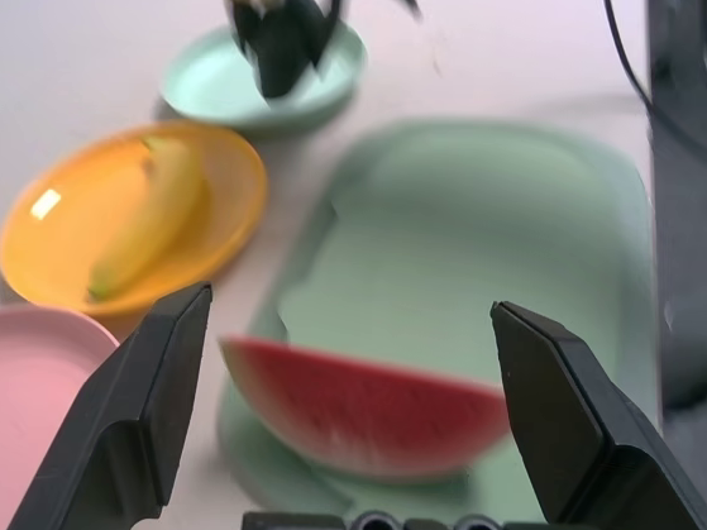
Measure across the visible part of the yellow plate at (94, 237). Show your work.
True span ≈ 19.8 cm
Edge pixels: (5, 278), (261, 161)
Span in pixels = √((261 − 5)² + (278 − 161)²) = 281 px
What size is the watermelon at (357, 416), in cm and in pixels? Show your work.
True span ≈ 10.5 cm
Edge pixels: (241, 393), (492, 444)
Span in pixels = √((492 − 241)² + (444 − 393)²) = 256 px
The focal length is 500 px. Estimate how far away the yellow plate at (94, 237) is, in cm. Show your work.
Depth = focal length × true span ÷ span in pixels = 500 × 19.8 ÷ 281 = 35.2 cm
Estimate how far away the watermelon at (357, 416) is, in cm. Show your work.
Depth = focal length × true span ÷ span in pixels = 500 × 10.5 ÷ 256 = 20.5 cm
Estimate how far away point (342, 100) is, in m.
0.45
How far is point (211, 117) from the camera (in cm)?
42.7
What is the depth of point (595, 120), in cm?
37.0
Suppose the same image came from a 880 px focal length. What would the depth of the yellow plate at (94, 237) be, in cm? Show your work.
Depth = focal length × true span ÷ span in pixels = 880 × 19.8 ÷ 281 = 62.0 cm
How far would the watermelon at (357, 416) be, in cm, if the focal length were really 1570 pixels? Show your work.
Depth = focal length × true span ÷ span in pixels = 1570 × 10.5 ÷ 256 = 64.4 cm
